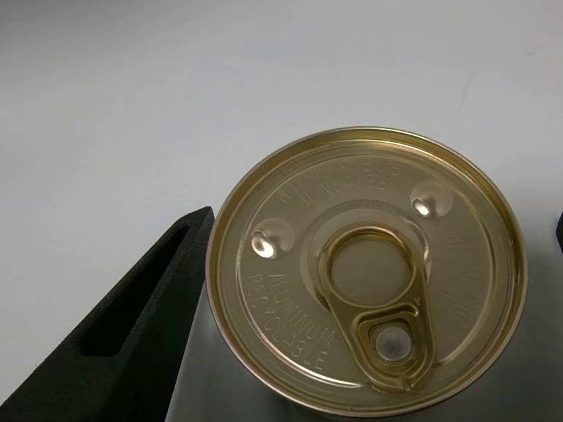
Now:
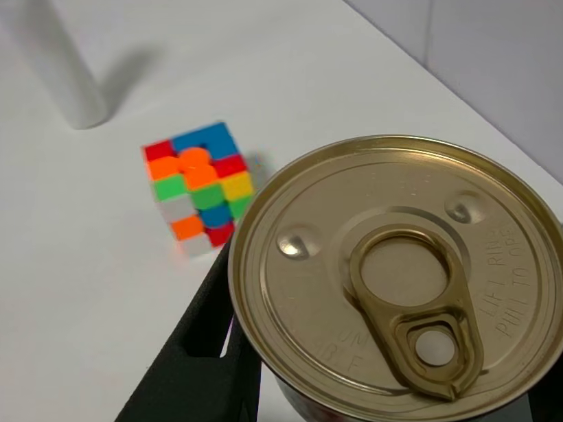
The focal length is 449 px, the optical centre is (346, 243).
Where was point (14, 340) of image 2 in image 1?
[420, 91]
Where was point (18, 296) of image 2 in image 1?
[418, 35]
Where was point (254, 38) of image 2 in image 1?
out of view
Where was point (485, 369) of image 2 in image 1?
on the gripper
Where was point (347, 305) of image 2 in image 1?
moved
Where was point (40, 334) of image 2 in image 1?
[459, 95]
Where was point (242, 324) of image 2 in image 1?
on the gripper
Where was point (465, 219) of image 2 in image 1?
moved
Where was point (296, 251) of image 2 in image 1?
moved
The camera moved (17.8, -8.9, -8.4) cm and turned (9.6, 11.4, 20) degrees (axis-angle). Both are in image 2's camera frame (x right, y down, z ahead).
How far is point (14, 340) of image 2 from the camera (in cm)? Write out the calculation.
In image 1: (420, 91)
Lens distortion: small
Corrected for the turn = (420, 91) rotated by (-9.6, -11.4, -20) degrees = (289, 170)
Shift in x = 289 - 14 = 275 px
Pixels from centre = 289 - 346 = -57 px
Depth = (focal length × move right - pixels from centre × move ahead) / shift = (449 × 17.8 - (-57) × (-8.4)) / 275 = (7992.2 - 478.8) / 275 = 7513.4 / 275 = 27.3 cm
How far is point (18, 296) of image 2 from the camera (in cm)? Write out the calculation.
In image 1: (418, 35)
Lens distortion: small
Corrected for the turn = (418, 35) rotated by (-9.6, -11.4, -20) degrees = (270, 123)
Shift in x = 270 - 18 = 252 px
Pixels from centre = 270 - 346 = -76 px
Depth = (focal length × move right - pixels from centre × move ahead) / shift = (449 × 17.8 - (-76) × (-8.4)) / 252 = (7992.2 - 638.4) / 252 = 7353.8 / 252 = 29.2 cm
